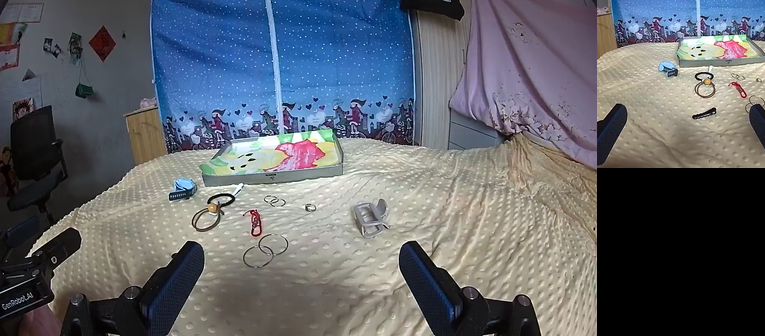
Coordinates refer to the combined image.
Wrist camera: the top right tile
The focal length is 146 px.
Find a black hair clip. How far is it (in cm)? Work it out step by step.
Position in the image: (704, 114)
Edges: (692, 118), (716, 110)
Span in pixels = √((716 − 692)² + (118 − 110)²) = 25 px
Real span ≈ 5.7 cm
Distance from the camera = focal length × real span / span in pixels = 146 × 5.7 / 25 = 33.3 cm
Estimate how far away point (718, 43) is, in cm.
71.0
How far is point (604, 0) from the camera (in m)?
2.276
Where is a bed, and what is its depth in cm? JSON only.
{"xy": [648, 135], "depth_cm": 25.0}
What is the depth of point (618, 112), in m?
0.090
